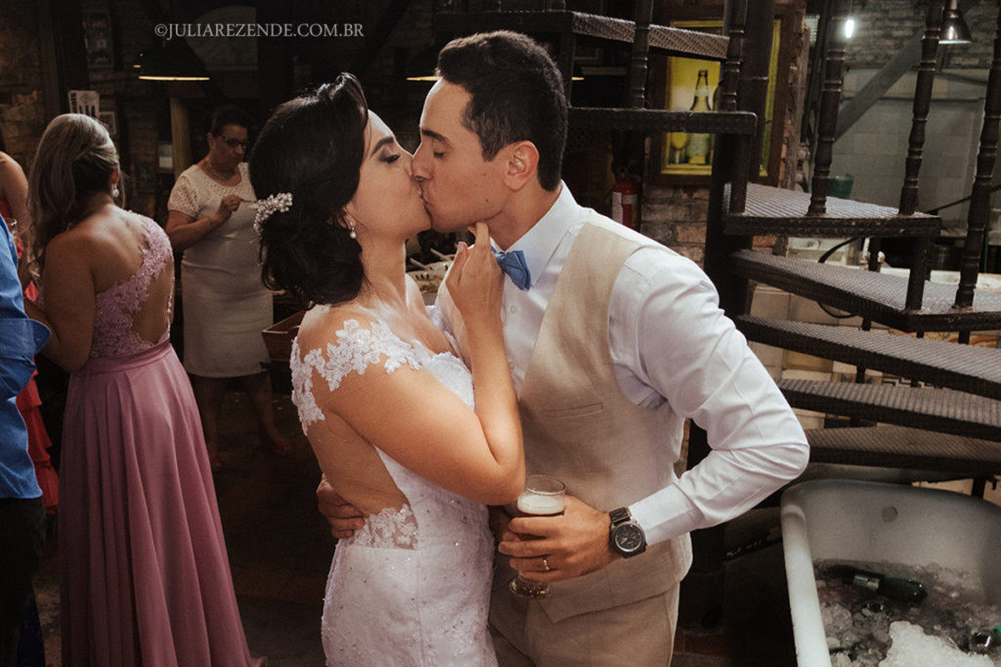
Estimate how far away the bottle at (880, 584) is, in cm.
208.4
